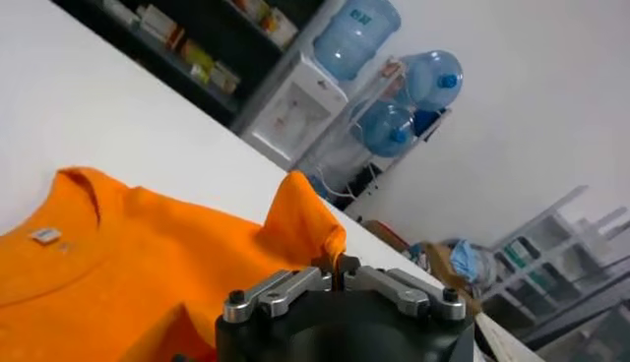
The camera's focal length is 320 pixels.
the point at <437, 142> depth estimate: 2.05 m
the point at <59, 176>-the point at <180, 137> closer to camera: the point at <59, 176>
closest to lens, the point at <168, 195> or the point at <591, 83>: the point at <168, 195>
estimated 3D distance, the point at <437, 142> to the point at <267, 125>: 1.12 m
the point at <267, 125> distance to camera: 1.57 m
distance from camera to the point at <289, 112>: 1.55 m
3D distance between the point at <591, 83> and the point at <168, 195>: 2.42 m
